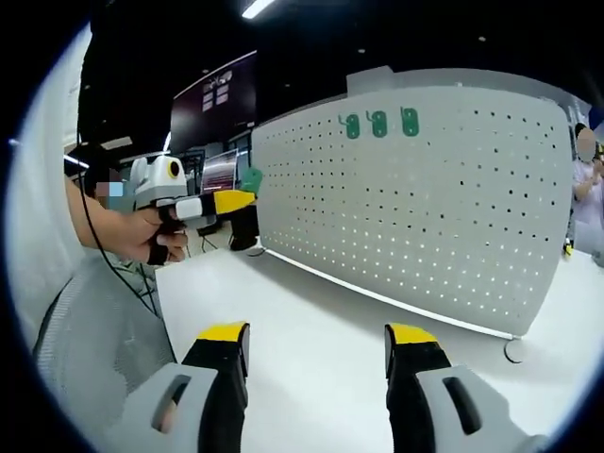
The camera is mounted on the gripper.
The spot at pixel <252, 350> is how far from the camera? In cm, please. Answer in JSON.

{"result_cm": 25.1}

From where this photo was taken, how far away is the spot at pixel <364, 197>? In cm, please. Answer in JSON.

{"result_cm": 33.0}

For this image, determine the depth of the spot at pixel <191, 260>. In cm, please. Answer in JSON.

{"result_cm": 56.5}

